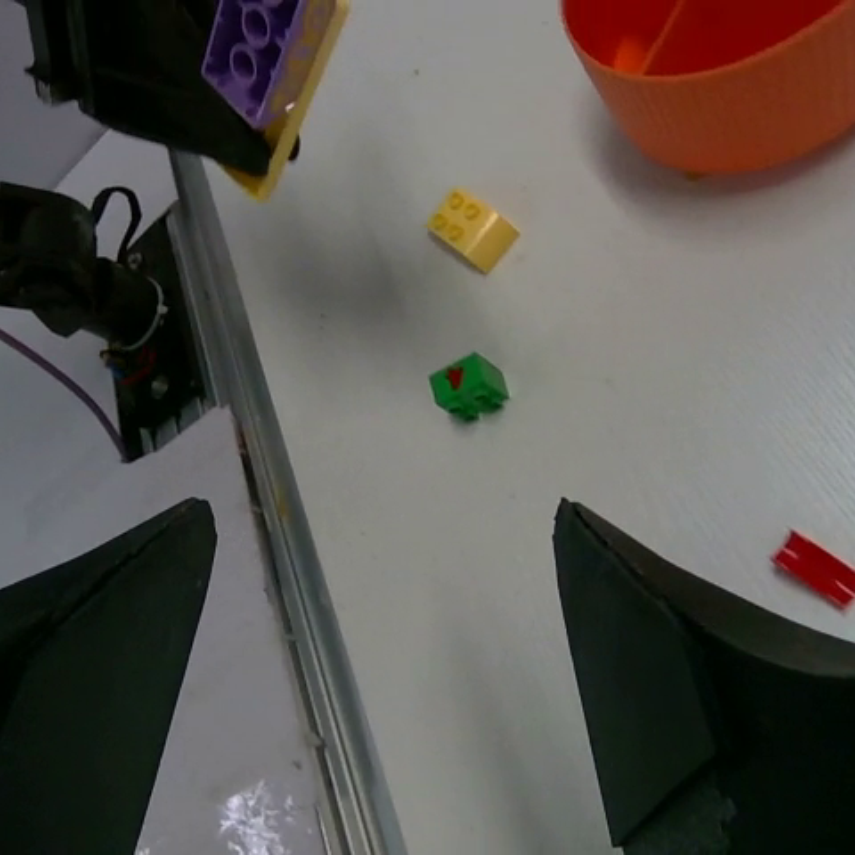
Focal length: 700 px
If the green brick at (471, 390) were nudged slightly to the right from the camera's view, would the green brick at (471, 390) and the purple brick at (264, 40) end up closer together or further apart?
Further apart
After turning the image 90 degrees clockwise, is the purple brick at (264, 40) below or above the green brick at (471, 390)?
Above
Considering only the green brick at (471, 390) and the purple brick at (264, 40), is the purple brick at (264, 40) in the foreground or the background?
The foreground
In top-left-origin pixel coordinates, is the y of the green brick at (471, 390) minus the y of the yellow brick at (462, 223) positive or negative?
Positive
